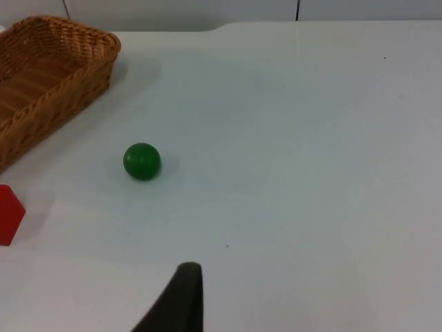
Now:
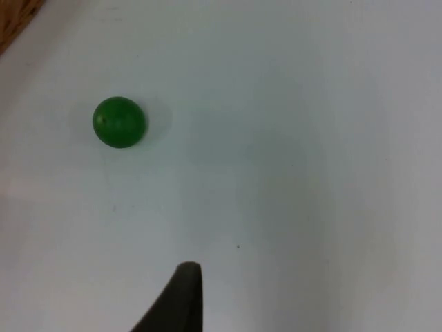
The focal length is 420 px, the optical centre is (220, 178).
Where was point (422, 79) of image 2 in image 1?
[358, 143]
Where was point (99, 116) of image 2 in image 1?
[129, 155]
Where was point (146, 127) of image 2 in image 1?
[160, 168]
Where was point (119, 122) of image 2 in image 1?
[142, 157]
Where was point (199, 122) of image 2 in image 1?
[200, 167]
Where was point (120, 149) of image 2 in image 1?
[140, 184]
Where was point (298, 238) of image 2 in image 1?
[274, 241]
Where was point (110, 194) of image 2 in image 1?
[130, 213]
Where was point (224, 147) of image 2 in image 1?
[218, 183]
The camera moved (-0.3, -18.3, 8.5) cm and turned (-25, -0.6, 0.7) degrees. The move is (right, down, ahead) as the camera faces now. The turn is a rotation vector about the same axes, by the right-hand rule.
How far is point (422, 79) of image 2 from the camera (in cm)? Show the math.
In image 1: (358, 143)
Lens distortion: small
Without the rotation = (358, 143) rotated by (25, 0.6, -0.7) degrees = (382, -65)
Shift in y = -65 − 79 = -144 px
Pixels from centre = -65 − 178 = -243 px
Depth = (focal length × move down − pixels from centre × move ahead) / shift = (420 × (-18.3) − (-243) × 8.5) / (-144) = (-7686 − (-2065.5)) / (-144) = -5620.5 / (-144) = 39.0 cm
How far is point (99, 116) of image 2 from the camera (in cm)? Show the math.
In image 1: (129, 155)
Lens distortion: small
Without the rotation = (129, 155) rotated by (25, 0.6, -0.7) degrees = (120, -45)
Shift in y = -45 − 116 = -161 px
Pixels from centre = -45 − 178 = -223 px
Depth = (focal length × move down − pixels from centre × move ahead) / shift = (420 × (-18.3) − (-223) × 8.5) / (-161) = (-7686 − (-1895.5)) / (-161) = -5790.5 / (-161) = 36.0 cm
